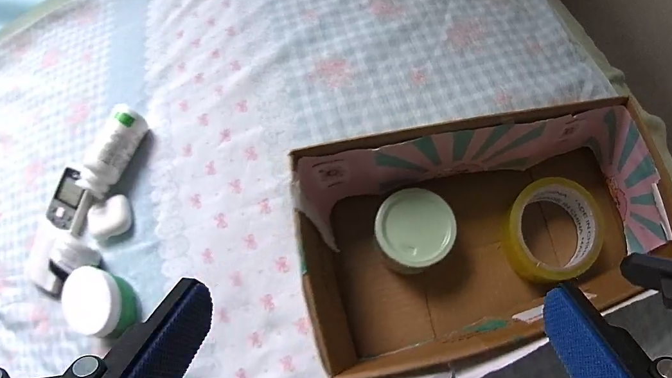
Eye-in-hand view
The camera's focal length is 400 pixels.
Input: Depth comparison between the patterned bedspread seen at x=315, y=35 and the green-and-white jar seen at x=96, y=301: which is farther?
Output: The patterned bedspread.
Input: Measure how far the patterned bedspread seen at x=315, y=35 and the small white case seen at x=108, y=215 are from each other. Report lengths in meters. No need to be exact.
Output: Roughly 0.32 meters.
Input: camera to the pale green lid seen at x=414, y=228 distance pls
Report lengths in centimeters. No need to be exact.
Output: Roughly 33 centimeters.
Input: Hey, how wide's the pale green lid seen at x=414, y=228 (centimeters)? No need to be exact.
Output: Roughly 7 centimeters.
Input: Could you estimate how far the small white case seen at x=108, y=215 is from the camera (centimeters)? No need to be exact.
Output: Roughly 36 centimeters.
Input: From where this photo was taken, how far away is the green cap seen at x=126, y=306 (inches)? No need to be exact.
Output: Roughly 12 inches.
